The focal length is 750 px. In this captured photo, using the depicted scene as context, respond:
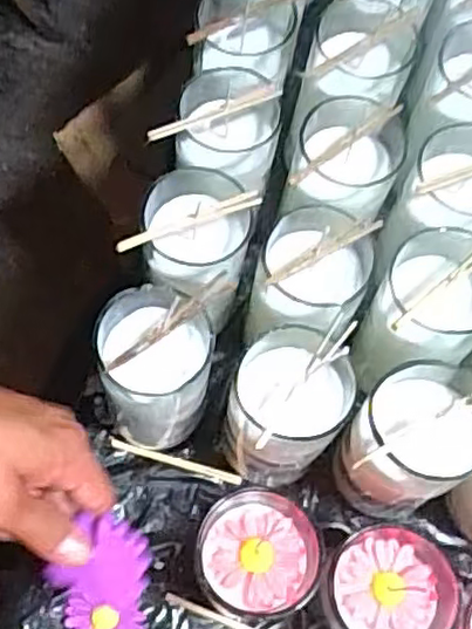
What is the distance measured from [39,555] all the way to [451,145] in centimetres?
36.7

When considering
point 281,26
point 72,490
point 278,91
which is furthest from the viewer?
point 281,26

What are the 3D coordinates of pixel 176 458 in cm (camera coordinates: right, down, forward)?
(-4.2, 10.1, 51.1)

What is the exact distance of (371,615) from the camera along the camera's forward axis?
420 millimetres

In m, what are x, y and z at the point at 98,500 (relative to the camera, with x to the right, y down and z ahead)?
(-0.072, 0.098, 0.382)

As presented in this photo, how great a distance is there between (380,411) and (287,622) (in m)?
0.156

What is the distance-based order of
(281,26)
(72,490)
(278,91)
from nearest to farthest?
(72,490)
(278,91)
(281,26)

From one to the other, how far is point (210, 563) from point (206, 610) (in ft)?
0.229

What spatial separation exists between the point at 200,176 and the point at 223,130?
58mm

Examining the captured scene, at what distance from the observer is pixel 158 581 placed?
483 mm

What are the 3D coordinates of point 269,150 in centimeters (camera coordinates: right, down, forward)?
(2.0, -10.4, 49.0)

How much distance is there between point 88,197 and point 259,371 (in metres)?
1.049

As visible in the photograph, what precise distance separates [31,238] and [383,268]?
3.386 ft

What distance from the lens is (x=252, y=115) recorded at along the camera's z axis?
0.516 meters

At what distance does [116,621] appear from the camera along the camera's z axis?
45.5 centimetres

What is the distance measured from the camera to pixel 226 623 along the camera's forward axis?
471 millimetres

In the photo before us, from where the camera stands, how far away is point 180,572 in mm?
484

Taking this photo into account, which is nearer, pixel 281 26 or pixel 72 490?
pixel 72 490

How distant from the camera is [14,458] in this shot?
1.110 ft

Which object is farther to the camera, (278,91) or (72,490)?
(278,91)

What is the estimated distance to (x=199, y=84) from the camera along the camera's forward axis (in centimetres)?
50.4

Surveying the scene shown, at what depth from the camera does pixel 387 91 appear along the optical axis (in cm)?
52.0
